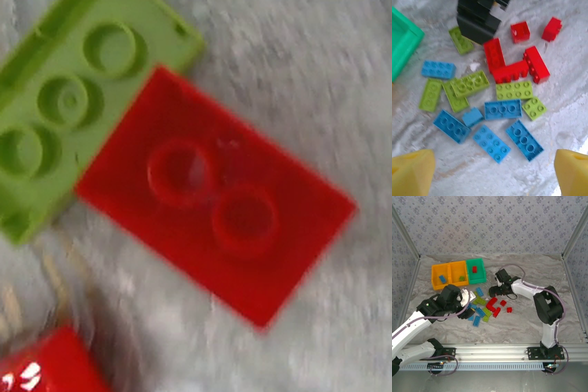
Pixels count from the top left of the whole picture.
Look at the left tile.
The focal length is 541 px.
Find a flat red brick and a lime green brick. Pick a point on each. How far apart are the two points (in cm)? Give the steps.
Flat red brick: pixel (215, 196), depth ≈ 10.8 cm
Lime green brick: pixel (64, 113), depth ≈ 12.6 cm
Difference in the image plane ≈ 3.8 cm
Depth difference = 12.6 - 10.8 = 1.8 cm
Total distance = sqrt(difference in the image plane^2 + depth difference^2) = sqrt(3.8^2 + 1.8^2) = 4.2 cm
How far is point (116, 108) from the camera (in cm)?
12.5
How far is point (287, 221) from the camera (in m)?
0.10
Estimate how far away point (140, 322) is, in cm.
13.3
